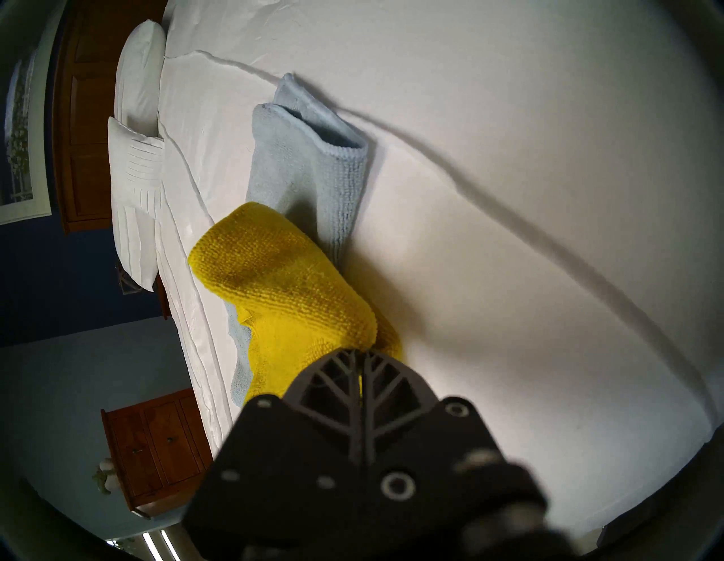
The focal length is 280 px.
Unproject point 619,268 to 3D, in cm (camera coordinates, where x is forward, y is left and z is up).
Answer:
(6.5, -7.3, 0.2)

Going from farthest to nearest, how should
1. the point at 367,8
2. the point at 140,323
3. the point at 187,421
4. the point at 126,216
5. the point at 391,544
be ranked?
the point at 140,323, the point at 187,421, the point at 126,216, the point at 367,8, the point at 391,544

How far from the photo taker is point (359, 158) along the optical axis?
0.121 meters

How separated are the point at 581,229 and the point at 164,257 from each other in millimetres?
1278

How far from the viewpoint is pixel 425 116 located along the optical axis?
0.104 meters

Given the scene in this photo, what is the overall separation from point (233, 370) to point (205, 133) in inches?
14.31

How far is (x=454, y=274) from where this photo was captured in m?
0.103

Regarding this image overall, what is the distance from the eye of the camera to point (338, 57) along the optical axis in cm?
14.0

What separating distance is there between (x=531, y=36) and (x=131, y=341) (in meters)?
2.993

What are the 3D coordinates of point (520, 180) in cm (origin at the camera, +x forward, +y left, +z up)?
(8.2, -5.1, 3.0)

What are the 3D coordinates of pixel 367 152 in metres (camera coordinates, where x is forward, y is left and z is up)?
(0.128, -0.004, 0.058)

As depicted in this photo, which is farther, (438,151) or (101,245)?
(101,245)

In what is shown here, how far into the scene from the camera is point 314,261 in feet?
0.422

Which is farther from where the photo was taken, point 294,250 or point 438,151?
point 294,250

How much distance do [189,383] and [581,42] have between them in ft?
8.793

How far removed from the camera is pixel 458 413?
70 mm

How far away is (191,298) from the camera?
2.144 ft

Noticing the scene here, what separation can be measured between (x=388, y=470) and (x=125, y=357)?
2.862 m

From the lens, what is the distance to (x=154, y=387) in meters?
1.949

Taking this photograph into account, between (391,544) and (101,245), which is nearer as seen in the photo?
(391,544)

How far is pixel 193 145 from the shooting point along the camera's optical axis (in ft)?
1.529

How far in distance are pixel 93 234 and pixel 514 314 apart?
2.436 m

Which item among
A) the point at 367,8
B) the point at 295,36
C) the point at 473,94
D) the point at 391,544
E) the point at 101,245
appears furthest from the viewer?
the point at 101,245
